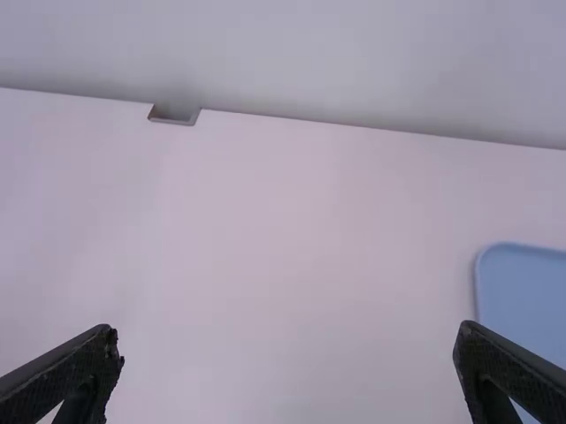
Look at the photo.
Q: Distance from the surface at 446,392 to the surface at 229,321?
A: Close to 191 mm.
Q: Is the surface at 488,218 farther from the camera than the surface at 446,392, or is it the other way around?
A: Looks like the surface at 488,218.
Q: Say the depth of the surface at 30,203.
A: Looks like 383 mm.
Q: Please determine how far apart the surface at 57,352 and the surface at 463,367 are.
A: It's about 98 mm.
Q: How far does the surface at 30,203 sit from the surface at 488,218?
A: Approximately 497 mm.
